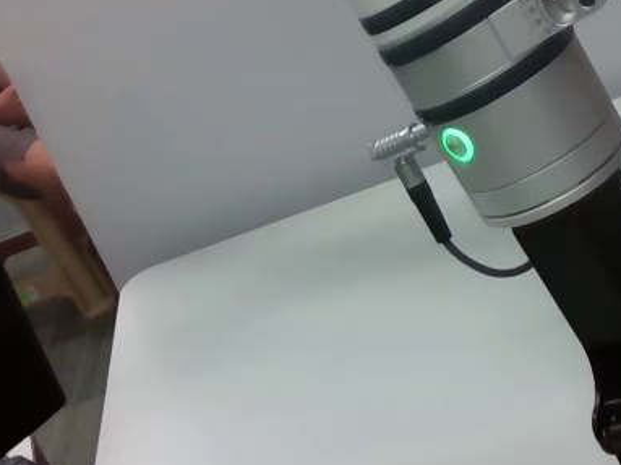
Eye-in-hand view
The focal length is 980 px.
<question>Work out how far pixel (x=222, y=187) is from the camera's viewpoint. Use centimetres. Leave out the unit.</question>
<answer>79.4</answer>
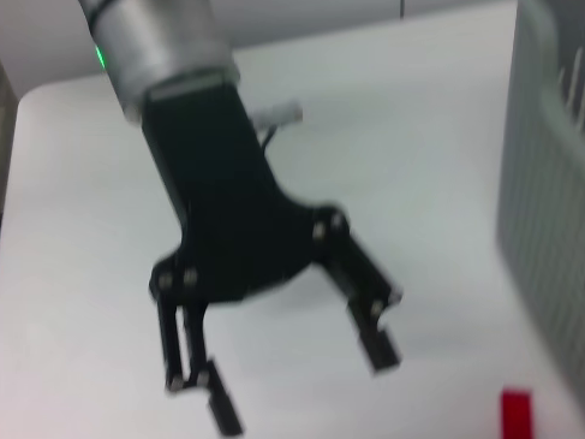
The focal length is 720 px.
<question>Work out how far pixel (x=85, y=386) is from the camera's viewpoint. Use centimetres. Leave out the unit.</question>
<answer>43.2</answer>
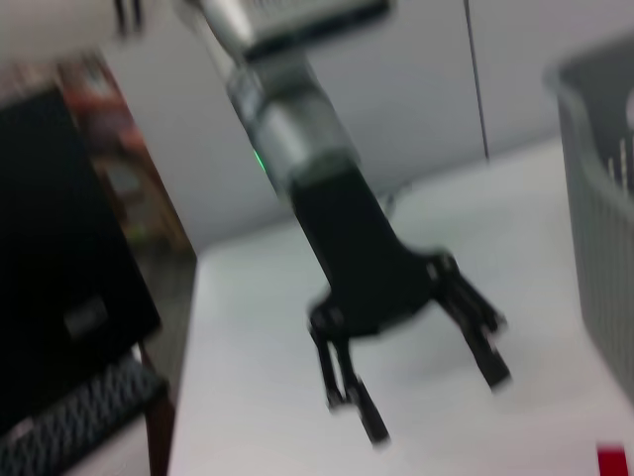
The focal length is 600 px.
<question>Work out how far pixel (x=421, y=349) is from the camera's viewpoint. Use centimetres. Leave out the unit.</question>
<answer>49.0</answer>
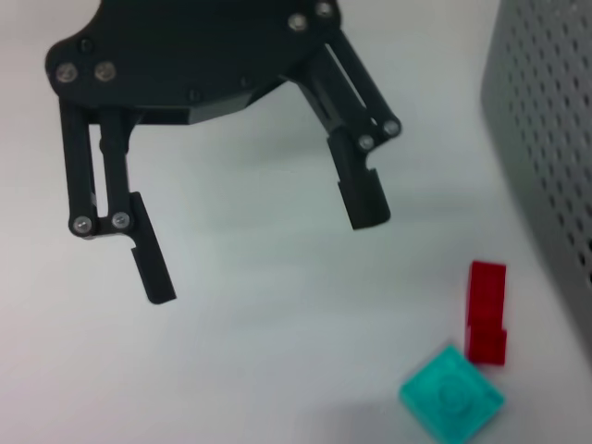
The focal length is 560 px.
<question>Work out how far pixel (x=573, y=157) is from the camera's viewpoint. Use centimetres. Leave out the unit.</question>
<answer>23.2</answer>
